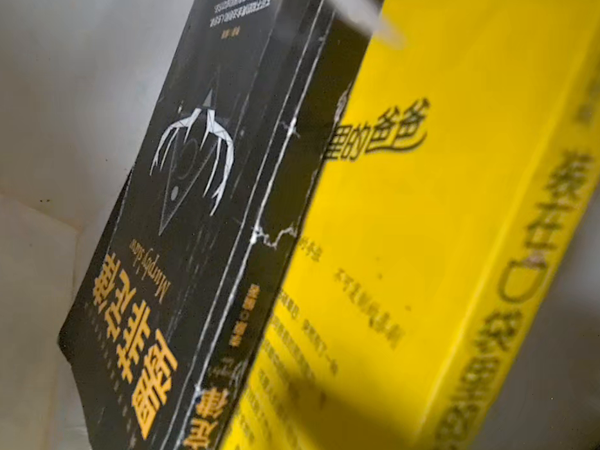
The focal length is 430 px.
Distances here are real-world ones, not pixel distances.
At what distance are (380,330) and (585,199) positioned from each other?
0.113 feet

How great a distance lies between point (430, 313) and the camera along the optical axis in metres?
0.069

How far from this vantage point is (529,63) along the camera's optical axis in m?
0.070

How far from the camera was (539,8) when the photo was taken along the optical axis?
0.072 meters

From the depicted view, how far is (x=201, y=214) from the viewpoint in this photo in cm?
13.2

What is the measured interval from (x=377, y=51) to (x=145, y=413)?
107 millimetres

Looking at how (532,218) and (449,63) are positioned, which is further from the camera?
(449,63)

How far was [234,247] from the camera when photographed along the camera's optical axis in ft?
0.361

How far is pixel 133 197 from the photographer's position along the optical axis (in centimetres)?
18.5

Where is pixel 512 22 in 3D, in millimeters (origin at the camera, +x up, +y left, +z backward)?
(31, -34, -75)

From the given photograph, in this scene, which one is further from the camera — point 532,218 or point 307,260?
point 307,260

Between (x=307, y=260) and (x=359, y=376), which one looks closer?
(x=359, y=376)

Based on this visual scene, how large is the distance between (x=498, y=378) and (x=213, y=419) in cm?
6.7

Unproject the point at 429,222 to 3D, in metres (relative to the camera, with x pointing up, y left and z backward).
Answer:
(0.000, -0.021, -0.075)

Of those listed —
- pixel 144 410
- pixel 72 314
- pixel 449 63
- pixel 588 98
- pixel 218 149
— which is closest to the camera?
pixel 588 98

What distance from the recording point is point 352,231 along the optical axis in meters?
0.091

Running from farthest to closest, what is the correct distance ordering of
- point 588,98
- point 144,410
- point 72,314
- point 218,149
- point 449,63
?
point 72,314, point 218,149, point 144,410, point 449,63, point 588,98

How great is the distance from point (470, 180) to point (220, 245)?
0.221 ft

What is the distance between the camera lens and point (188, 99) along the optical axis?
173 mm

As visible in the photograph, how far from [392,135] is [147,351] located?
0.304 ft

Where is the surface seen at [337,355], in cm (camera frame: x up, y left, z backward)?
(-2.3, -0.7, -8.1)

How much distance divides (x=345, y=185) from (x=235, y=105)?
5.8cm

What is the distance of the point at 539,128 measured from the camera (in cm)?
6.5
